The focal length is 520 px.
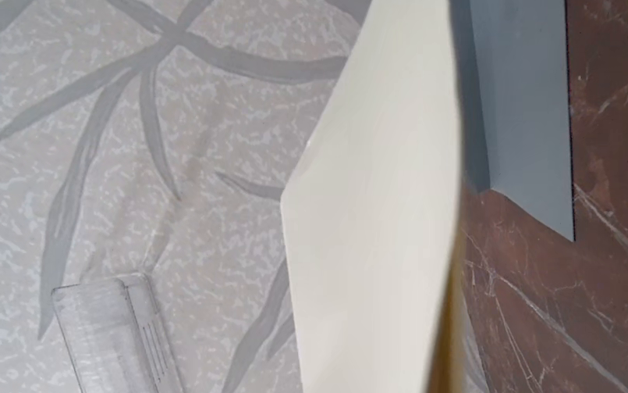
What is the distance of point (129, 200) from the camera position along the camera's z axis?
614 millimetres

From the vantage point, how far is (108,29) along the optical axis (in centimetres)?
62.7

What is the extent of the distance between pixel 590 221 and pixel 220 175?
43.2cm

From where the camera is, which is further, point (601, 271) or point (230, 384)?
point (230, 384)

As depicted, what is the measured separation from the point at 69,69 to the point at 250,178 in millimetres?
204

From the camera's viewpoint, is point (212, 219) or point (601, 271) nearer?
point (601, 271)

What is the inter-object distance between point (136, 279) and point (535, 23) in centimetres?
48.1

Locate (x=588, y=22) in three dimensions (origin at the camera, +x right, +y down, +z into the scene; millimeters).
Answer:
(124, -72, 234)

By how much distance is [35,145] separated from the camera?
0.618 m

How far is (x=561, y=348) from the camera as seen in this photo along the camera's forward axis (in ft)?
1.092

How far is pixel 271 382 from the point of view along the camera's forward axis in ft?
1.971

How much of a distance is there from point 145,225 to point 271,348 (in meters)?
0.183

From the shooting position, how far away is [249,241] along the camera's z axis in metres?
0.612

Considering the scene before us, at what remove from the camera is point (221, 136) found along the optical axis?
0.620 m

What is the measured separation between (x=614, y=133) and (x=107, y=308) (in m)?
0.535

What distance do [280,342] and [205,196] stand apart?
17.2 cm

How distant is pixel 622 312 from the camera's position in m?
0.248

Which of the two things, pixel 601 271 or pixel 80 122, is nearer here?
pixel 601 271

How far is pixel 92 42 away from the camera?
62.6 centimetres

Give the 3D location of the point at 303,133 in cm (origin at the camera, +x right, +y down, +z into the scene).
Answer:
(-0.8, -6.1, 62.1)

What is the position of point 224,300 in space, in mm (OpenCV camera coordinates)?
(-97, 112, 607)
